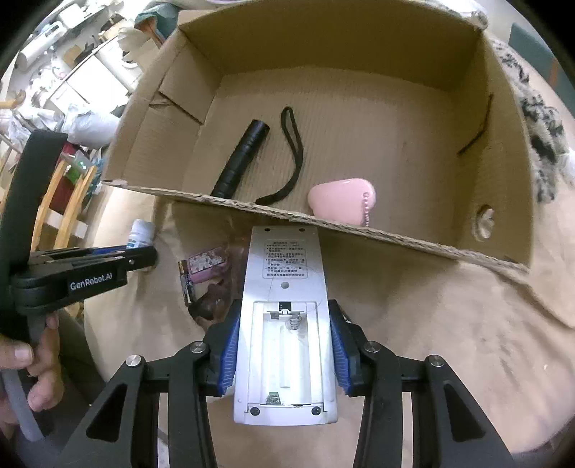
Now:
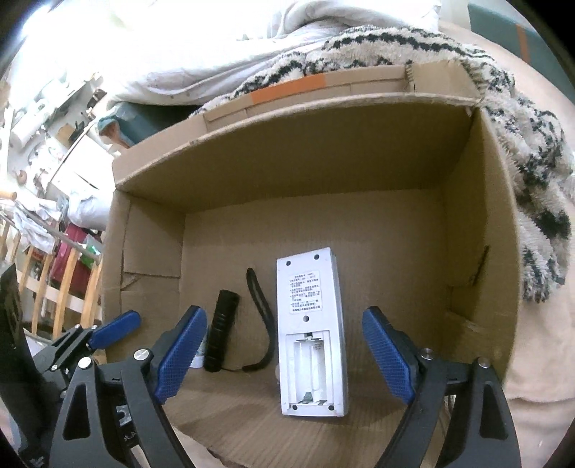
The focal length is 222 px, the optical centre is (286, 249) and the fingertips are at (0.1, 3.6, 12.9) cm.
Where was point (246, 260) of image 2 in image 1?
[284, 104]
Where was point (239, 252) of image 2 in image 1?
[278, 98]
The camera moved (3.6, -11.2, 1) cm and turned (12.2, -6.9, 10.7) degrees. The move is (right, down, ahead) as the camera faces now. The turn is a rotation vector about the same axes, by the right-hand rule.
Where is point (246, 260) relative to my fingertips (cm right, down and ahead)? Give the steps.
Match in image 1: (284, 104)
Lens distortion: too large to triangulate
Depth by eye ≈ 20.6 cm
Right of the camera = (x - centre x) × depth / focal length = (246 - 286) × 20.6 / 222 = -3.7 cm
Down from the camera = (y - centre y) × depth / focal length = (260 - 249) × 20.6 / 222 = 1.0 cm
From the fingertips = (right, down, depth) - fingertips = (-3.7, 1.0, 20.6) - (0.1, 3.6, 12.9) = (-3.8, -2.6, 7.7) cm
Between the fingers? no
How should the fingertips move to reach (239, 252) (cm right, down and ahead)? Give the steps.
Match in image 1: (278, 98)
Lens distortion: too large to triangulate
Depth by eye ≈ 21.1 cm
Right of the camera = (x - centre x) × depth / focal length = (239 - 286) × 21.1 / 222 = -4.5 cm
Down from the camera = (y - centre y) × depth / focal length = (252 - 249) × 21.1 / 222 = 0.3 cm
From the fingertips = (right, down, depth) - fingertips = (-4.5, 0.3, 21.1) - (0.1, 3.6, 12.9) = (-4.6, -3.3, 8.2) cm
Between the fingers? no
